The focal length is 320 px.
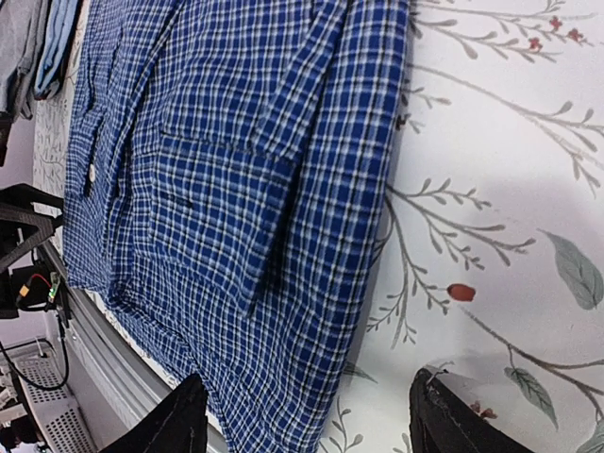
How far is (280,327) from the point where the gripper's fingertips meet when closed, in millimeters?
26

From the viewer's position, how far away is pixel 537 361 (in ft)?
0.234

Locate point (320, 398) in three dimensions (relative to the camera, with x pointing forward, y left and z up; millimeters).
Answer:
(100, -6, -60)

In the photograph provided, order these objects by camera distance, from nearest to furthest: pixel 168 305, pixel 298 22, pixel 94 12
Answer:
1. pixel 298 22
2. pixel 168 305
3. pixel 94 12

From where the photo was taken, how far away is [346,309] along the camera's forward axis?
0.093m

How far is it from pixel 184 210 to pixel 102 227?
0.301ft

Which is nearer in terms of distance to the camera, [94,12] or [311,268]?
[311,268]

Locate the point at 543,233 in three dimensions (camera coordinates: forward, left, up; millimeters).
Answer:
(69, -64, -2)

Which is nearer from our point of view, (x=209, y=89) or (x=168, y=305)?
(x=209, y=89)

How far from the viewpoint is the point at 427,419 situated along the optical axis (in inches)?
2.99

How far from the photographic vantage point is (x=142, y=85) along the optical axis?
141mm

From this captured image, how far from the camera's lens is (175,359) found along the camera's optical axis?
0.167 meters

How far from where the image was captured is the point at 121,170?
15.8 cm

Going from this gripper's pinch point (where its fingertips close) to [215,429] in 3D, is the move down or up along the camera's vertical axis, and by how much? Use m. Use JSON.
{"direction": "down", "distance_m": 0.078}

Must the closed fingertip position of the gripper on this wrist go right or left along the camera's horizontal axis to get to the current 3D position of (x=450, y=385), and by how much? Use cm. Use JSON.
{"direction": "right", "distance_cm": 4.6}

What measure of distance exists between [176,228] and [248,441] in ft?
0.338

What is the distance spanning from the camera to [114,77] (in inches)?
6.12

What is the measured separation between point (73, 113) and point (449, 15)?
0.940 feet

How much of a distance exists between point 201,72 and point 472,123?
0.099 m

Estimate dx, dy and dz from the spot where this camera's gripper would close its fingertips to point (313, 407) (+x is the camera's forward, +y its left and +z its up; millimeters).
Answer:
(7, -2, -12)

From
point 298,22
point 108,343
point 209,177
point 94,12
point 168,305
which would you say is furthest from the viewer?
point 108,343

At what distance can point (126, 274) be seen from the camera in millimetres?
169

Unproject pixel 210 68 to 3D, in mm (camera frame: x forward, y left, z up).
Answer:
(112, 36, 61)

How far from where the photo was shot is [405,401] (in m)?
0.098

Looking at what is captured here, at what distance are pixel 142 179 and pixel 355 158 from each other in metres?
0.113

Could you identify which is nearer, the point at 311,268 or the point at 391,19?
the point at 391,19

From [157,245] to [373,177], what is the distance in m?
0.098
